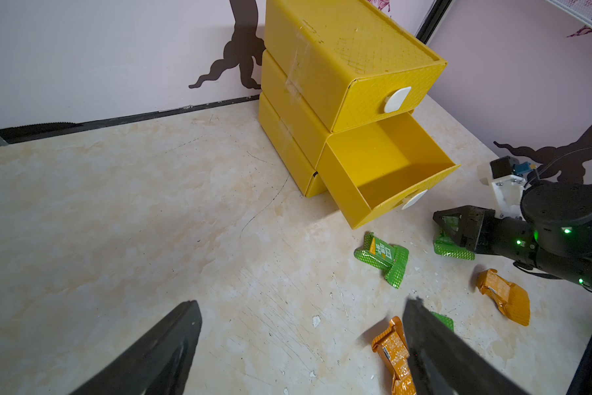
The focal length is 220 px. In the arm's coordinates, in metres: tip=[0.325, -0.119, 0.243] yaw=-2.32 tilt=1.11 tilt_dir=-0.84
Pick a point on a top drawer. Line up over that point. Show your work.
Top drawer: at (347, 58)
Spot straight below the gripper: (264, 346)
Error right in the image ≈ 0.061 m
Error up in the image ≈ 0.250 m
Image right, in the arm's axes = (cos(yaw), sin(yaw)) = (cos(-2.32), sin(-2.32)) = (-0.681, -0.732)
Image up, in the arm's axes = (-sin(yaw), cos(yaw)) = (0.732, -0.681)
Move = error right × image right + error up × image up = 0.061 × (-0.681, -0.732) + 0.250 × (0.732, -0.681) = (0.141, -0.215) m
Target = tip + move = (0.325, -0.119) + (0.141, -0.215) = (0.466, -0.334) m
Length of the move = √(0.141² + (-0.215)²) = 0.257 m
Lined up already (within 0.02 m)? 0.257 ≥ 0.02, so no
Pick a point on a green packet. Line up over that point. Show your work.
Green packet: at (387, 257)
Spot straight below the gripper: (264, 346)
Error right in the image ≈ 0.187 m
Error up in the image ≈ 0.112 m
Image right, in the arm's axes = (cos(yaw), sin(yaw)) = (cos(-2.32), sin(-2.32)) = (-0.681, -0.732)
Image up, in the arm's axes = (-sin(yaw), cos(yaw)) = (0.732, -0.681)
Move = error right × image right + error up × image up = 0.187 × (-0.681, -0.732) + 0.112 × (0.732, -0.681) = (-0.045, -0.213) m
Target = tip + move = (0.325, -0.119) + (-0.045, -0.213) = (0.280, -0.332) m
Length of the move = √((-0.045)² + (-0.213)²) = 0.218 m
Lined up already (within 0.02 m)? 0.218 ≥ 0.02, so no
